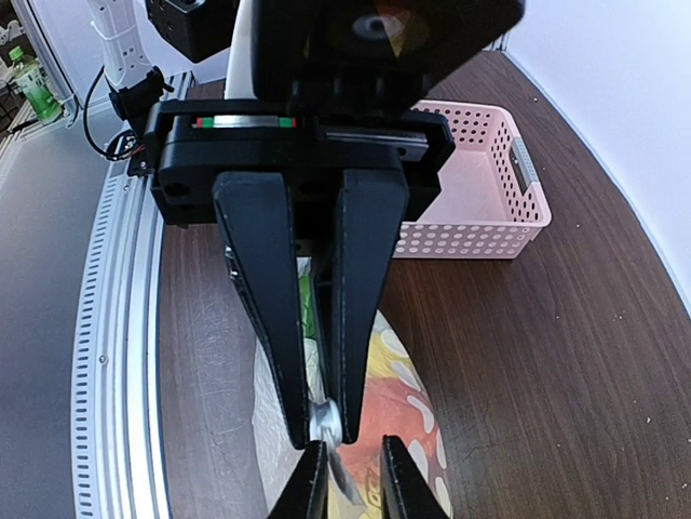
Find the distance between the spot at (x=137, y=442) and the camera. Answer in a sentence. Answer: I'd estimate 31.3 cm.
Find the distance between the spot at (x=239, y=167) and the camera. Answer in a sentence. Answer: I'd estimate 9.2 cm.
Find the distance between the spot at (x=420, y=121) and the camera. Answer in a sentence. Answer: I'd estimate 11.3 cm.
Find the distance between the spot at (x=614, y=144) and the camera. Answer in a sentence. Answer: I'd estimate 49.7 cm.
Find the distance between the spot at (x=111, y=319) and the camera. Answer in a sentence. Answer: I'd estimate 38.6 cm.
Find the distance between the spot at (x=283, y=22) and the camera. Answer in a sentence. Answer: I'd estimate 4.5 cm.
